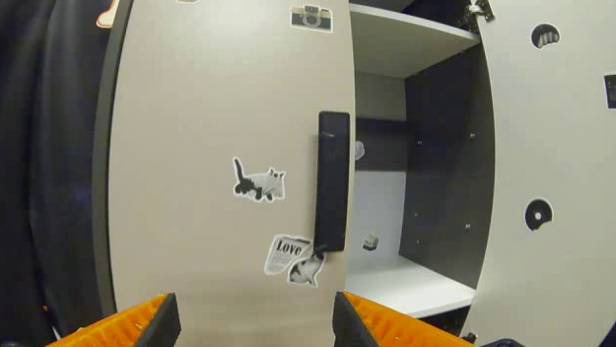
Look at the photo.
Question: How far is the point at (489, 283) from me, looking through this camera in centimeters?
Answer: roughly 38 cm

Question: How far is the white shelves located at (405, 36) from me, looking through this camera in centimeters?
Answer: roughly 42 cm

Question: Please report the distance between the lens and the point at (466, 38). Measure in centimeters.
Answer: roughly 39 cm

Question: Determine whether the point at (217, 291) is located at a distance greater than 13 cm from the camera.
Answer: yes

Question: Which of the two, the point at (314, 29) or the point at (104, 180), is further from the camera?
Answer: the point at (314, 29)

Question: How far does the point at (335, 92) lie from the point of view of this shot in centimeters?
Answer: roughly 31 cm

